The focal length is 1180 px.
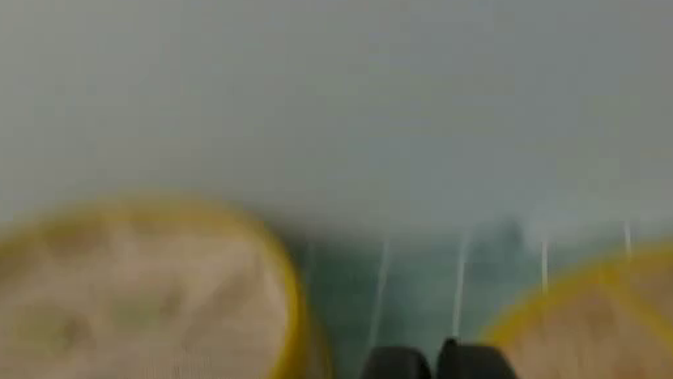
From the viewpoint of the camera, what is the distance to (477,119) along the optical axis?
616 millimetres

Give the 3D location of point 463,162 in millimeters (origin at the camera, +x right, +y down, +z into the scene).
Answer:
(68, -14, 634)

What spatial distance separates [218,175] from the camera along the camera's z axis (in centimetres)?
65.7

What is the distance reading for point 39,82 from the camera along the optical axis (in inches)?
24.89

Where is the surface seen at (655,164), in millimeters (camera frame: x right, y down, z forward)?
(169, -13, 620)

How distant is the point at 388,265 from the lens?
67.5cm

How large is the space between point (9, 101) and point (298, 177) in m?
0.159

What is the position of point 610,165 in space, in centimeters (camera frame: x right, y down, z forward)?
(14.6, -1.3, 62.5)

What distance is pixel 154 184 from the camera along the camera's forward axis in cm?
66.6

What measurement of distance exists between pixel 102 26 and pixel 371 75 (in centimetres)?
13.9

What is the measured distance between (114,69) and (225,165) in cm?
8.0

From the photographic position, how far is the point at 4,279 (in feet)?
2.116

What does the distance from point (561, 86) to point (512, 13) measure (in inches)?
1.95

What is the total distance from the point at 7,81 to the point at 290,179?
159 millimetres

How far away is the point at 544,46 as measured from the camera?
0.585m

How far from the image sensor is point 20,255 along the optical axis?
0.648 meters

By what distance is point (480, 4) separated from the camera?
1.886ft

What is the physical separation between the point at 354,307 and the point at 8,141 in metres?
0.210
